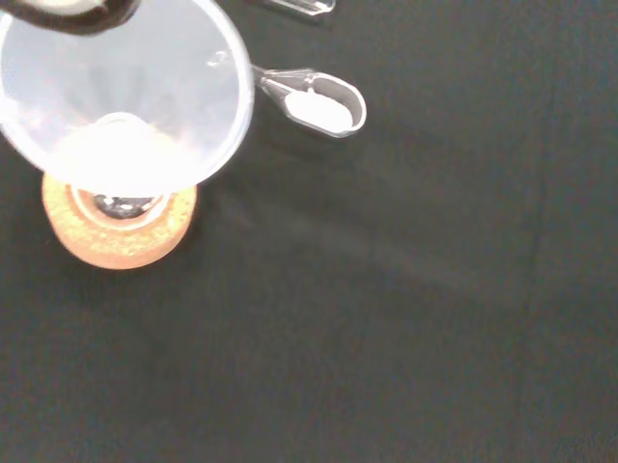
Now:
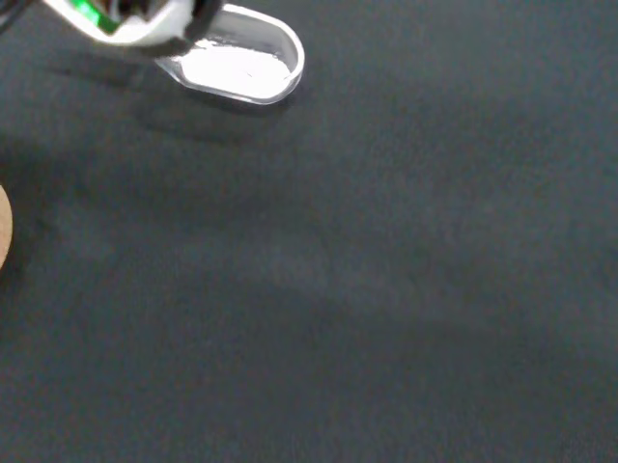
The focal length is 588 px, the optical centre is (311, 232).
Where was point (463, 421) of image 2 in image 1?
[435, 326]
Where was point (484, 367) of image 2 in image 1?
[446, 300]
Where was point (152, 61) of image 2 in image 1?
[265, 97]
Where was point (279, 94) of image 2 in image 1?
[345, 131]
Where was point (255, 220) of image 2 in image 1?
[331, 210]
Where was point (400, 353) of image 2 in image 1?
[406, 291]
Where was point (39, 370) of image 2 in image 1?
[222, 287]
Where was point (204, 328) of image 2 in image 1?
[307, 271]
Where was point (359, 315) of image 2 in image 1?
[387, 270]
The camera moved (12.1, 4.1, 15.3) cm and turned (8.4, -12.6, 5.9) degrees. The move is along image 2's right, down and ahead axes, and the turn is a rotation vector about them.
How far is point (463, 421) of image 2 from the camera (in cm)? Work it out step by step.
Match in image 1: (435, 326)
Lens distortion: small
Corrected for the turn = (435, 326) rotated by (-8.4, 12.6, -5.9) degrees = (602, 406)
Disparity in x = 602 - 463 = 139 px
Pixels from centre = 602 - 311 = 291 px
Depth = (focal length * move right - pixels from centre * move ahead) / disparity = (588 * 12.1 - 291 * 15.3) / 139 = (7114.8 - 4452.3) / 139 = 2662.5 / 139 = 19.2 cm
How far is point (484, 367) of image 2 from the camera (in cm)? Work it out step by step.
Match in image 1: (446, 300)
Lens distortion: small
Corrected for the turn = (446, 300) rotated by (-8.4, 12.6, -5.9) degrees = (610, 376)
Disparity in x = 610 - 484 = 126 px
Pixels from centre = 610 - 311 = 299 px
Depth = (focal length * move right - pixels from centre * move ahead) / disparity = (588 * 12.1 - 299 * 15.3) / 126 = (7114.8 - 4574.7) / 126 = 2540.1 / 126 = 20.2 cm
